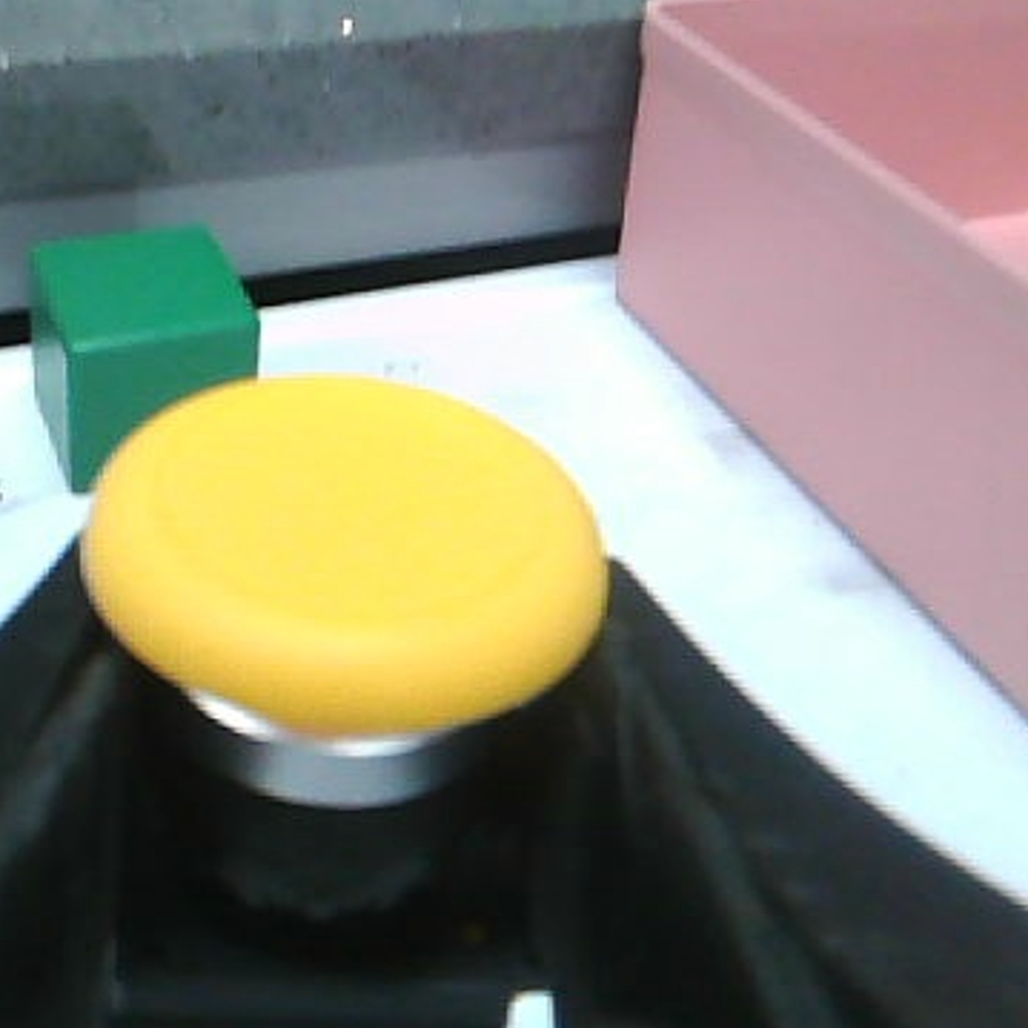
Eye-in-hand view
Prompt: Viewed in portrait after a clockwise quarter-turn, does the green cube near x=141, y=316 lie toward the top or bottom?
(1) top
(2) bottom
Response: 1

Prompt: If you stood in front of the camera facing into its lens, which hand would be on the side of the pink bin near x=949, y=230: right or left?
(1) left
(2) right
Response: 1

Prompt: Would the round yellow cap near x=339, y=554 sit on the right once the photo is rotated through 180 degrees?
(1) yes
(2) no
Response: 1

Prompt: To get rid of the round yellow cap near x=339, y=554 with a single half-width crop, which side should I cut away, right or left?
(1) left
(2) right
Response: 1

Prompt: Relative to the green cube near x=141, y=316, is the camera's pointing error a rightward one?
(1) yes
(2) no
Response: 1

